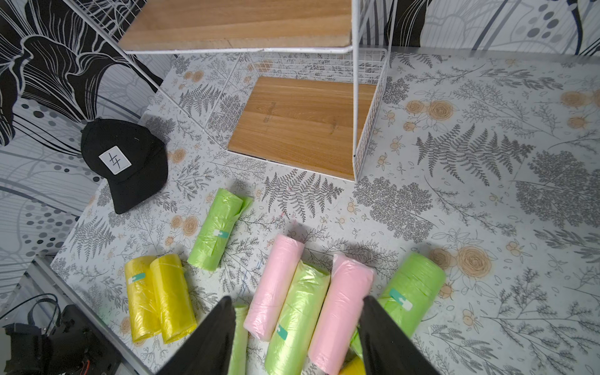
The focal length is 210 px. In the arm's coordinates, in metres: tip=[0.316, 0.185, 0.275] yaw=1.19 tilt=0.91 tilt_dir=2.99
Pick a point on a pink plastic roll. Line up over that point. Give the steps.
Pink plastic roll: pixel (286, 252)
Going straight down, the gripper lands at: (342, 293)
Gap right in the picture ~ -0.081 m
Gap up in the picture ~ 0.053 m
Picture right, in the arm's axes = (cos(yaw), sin(yaw)) = (cos(1.19), sin(1.19)) = (0.372, 0.928)
Picture up, in the arm's axes = (-sin(yaw), cos(yaw)) = (-0.928, 0.372)
Move = gap right * picture right + gap up * picture up = -0.081 * (0.372, 0.928) + 0.053 * (-0.928, 0.372) = (-0.079, -0.055) m
Target = tip + move = (0.316, 0.185) + (-0.079, -0.055) = (0.237, 0.130) m
Length of the move = sqrt((-0.079)**2 + (-0.055)**2) = 0.096 m
Lined up already (within 0.02 m)? 0.096 >= 0.02, so no
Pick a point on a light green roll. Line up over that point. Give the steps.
Light green roll: pixel (411, 291)
Going straight down, the gripper lands at: (342, 293)
Gap right in the picture ~ 0.087 m
Gap up in the picture ~ 0.004 m
Picture right, in the arm's axes = (cos(yaw), sin(yaw)) = (cos(1.19), sin(1.19)) = (0.372, 0.928)
Picture up, in the arm's axes = (-sin(yaw), cos(yaw)) = (-0.928, 0.372)
Move = gap right * picture right + gap up * picture up = 0.087 * (0.372, 0.928) + 0.004 * (-0.928, 0.372) = (0.029, 0.082) m
Target = tip + move = (0.316, 0.185) + (0.029, 0.082) = (0.345, 0.267) m
Length of the move = sqrt(0.029**2 + 0.082**2) = 0.087 m
Lined up already (within 0.02 m)? 0.087 >= 0.02, so no
